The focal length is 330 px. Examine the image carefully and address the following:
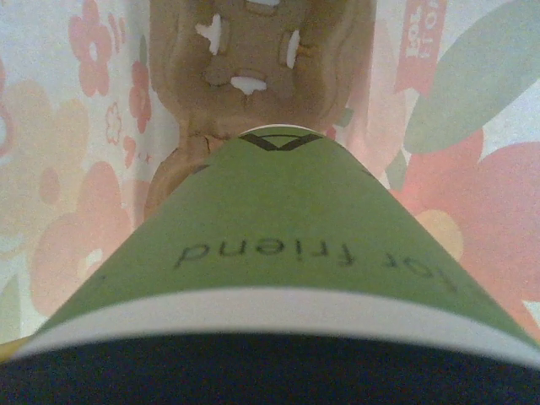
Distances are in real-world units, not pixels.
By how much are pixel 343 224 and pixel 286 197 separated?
0.55 inches

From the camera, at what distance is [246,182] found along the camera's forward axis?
0.266 ft

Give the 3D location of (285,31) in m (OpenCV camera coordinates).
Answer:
(0.008, -0.074, 0.141)

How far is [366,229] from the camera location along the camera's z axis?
0.06m

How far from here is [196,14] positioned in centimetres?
14.0

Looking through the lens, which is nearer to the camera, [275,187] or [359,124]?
[275,187]

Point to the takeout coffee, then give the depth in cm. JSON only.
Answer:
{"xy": [278, 236], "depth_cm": 5.9}

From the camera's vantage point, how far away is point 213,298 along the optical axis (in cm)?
4.8

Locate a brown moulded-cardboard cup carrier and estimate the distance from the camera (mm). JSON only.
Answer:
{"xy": [253, 51], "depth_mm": 145}

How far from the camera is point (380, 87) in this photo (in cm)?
15.2

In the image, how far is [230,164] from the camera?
95mm

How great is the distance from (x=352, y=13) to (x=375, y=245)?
11.9 centimetres

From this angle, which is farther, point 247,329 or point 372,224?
point 372,224

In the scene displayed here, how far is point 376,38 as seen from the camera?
143 mm

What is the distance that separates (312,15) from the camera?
0.14 meters

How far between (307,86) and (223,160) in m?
0.07

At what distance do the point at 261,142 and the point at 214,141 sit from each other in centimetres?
5.8

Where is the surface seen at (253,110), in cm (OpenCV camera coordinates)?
(-0.6, -4.3, 15.5)
